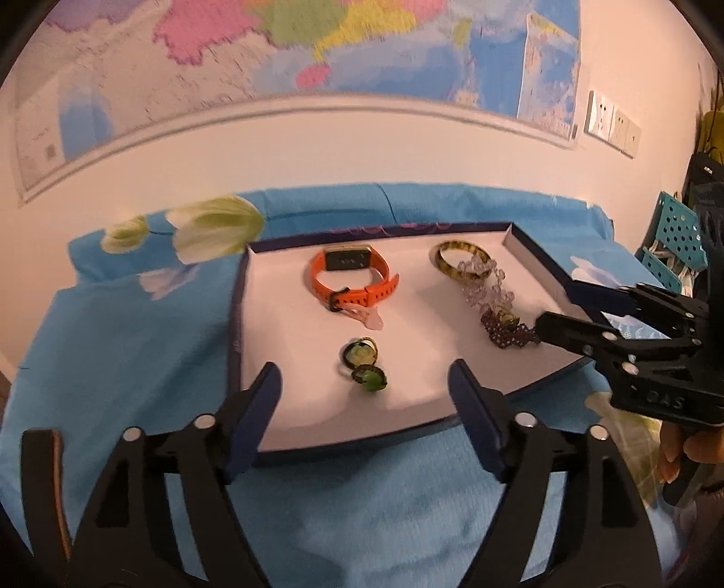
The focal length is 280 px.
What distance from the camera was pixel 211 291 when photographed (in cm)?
22.5

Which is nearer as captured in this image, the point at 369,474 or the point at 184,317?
the point at 369,474

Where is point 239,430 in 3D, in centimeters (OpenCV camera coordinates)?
(-3.7, 4.1, 7.0)

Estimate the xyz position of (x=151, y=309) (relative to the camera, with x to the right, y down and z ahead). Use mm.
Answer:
(-197, 16, 203)

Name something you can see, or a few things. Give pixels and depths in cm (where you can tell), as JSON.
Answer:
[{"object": "clear bead strand", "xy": [487, 289]}, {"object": "tortoiseshell bangle", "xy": [461, 260]}, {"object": "dark purple beaded bracelet", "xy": [508, 334]}, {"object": "orange watch", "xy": [350, 282]}, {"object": "teal perforated basket", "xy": [674, 235]}, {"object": "pale pink clip", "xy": [366, 314], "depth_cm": 20.9}]

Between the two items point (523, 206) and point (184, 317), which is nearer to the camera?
point (184, 317)

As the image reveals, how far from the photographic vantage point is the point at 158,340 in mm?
178

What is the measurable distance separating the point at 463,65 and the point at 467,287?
0.271 metres

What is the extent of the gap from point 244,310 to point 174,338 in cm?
6.7

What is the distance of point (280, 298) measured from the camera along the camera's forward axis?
22.2cm

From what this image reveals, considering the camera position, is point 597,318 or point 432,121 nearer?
point 597,318

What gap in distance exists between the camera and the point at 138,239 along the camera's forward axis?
0.259 meters

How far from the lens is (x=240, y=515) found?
100mm

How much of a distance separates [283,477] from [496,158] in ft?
1.400

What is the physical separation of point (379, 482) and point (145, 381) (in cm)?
17.3

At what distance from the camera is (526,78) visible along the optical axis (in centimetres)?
25.0

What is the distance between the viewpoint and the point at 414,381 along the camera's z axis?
6.86 inches

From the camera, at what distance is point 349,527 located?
0.339 feet
